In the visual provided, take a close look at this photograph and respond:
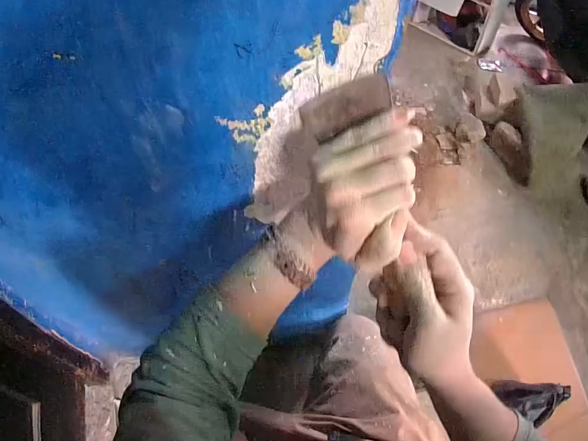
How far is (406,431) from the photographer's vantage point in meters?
0.470

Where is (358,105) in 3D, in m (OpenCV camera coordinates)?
(0.046, -0.084, 0.257)

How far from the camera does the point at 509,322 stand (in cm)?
82.7

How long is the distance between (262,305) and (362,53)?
21.1cm

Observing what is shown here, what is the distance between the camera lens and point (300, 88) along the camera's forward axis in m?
0.263

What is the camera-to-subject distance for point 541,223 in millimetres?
1013

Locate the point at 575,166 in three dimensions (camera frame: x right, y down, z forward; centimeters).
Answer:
(102.5, -19.3, 104.8)

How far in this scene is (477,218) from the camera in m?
0.988

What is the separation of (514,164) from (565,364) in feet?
2.272

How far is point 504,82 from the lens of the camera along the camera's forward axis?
46.89 inches

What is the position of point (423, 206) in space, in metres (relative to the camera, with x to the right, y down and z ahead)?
(0.369, -0.038, 1.004)

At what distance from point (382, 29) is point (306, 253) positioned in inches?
7.05

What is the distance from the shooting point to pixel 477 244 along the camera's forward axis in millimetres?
931

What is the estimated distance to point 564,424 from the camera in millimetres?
656

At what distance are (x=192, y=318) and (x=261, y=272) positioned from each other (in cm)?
7.3

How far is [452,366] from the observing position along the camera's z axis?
23.2 centimetres
